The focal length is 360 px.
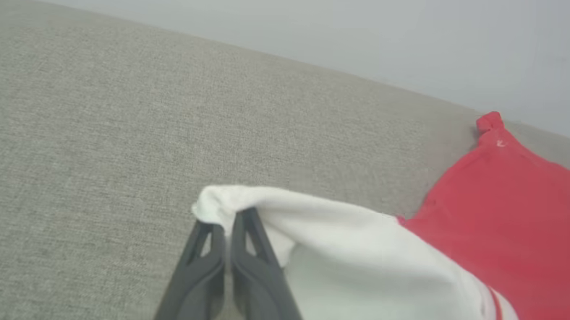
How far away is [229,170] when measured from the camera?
0.224 m

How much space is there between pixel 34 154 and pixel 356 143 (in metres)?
0.230

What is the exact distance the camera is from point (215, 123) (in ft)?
0.848

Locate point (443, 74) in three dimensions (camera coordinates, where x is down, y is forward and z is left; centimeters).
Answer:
(-14.8, 65.6, -27.5)

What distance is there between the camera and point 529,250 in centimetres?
25.3

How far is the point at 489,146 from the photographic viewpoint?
1.179 feet

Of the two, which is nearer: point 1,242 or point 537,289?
point 1,242

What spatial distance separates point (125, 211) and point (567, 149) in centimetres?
51.6

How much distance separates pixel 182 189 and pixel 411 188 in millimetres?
170

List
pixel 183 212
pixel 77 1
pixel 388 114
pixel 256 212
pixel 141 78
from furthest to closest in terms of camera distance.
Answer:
pixel 77 1
pixel 388 114
pixel 141 78
pixel 183 212
pixel 256 212

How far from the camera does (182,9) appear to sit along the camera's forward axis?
54.4 centimetres

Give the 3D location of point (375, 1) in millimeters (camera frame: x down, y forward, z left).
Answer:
(-242, 568, -137)

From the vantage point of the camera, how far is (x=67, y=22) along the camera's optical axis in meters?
0.332

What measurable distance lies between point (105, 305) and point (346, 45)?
559 millimetres

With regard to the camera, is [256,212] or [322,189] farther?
[322,189]

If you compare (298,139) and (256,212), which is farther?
(298,139)

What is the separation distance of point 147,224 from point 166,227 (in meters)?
0.010

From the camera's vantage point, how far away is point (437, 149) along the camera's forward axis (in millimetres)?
334

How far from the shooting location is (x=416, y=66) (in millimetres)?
642

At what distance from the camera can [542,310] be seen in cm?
20.5

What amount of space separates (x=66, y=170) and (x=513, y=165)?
1.216 feet

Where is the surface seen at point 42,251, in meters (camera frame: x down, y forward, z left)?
(0.041, 0.144, 0.109)

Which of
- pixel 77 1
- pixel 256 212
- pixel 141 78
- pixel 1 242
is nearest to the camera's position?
pixel 256 212
